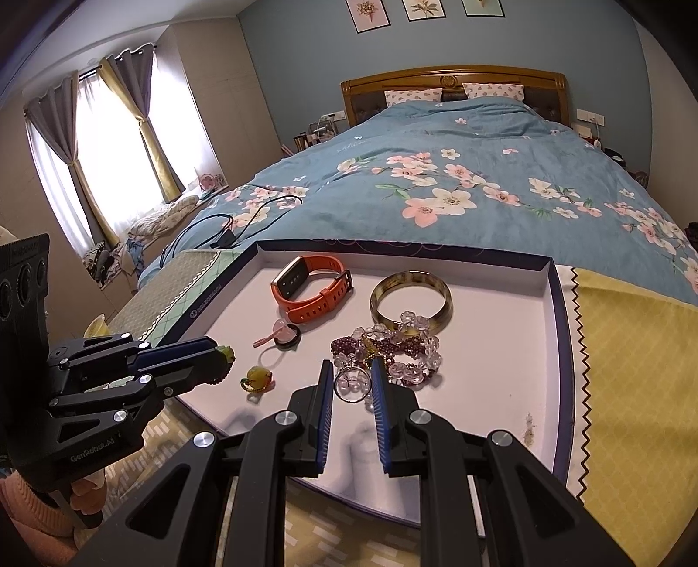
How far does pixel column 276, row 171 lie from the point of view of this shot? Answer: It's roughly 110.3 centimeters from the lens.
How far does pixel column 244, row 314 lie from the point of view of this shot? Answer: It's roughly 24.6 centimeters from the lens.
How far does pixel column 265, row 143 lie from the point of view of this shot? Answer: It's roughly 233.6 centimeters from the lens.
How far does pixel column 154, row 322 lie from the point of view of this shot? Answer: It's roughly 28.5 centimeters from the lens.
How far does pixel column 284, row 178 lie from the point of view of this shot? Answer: It's roughly 100.8 centimeters from the lens.
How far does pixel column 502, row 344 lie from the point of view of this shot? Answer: It's roughly 15.7 centimeters from the lens.
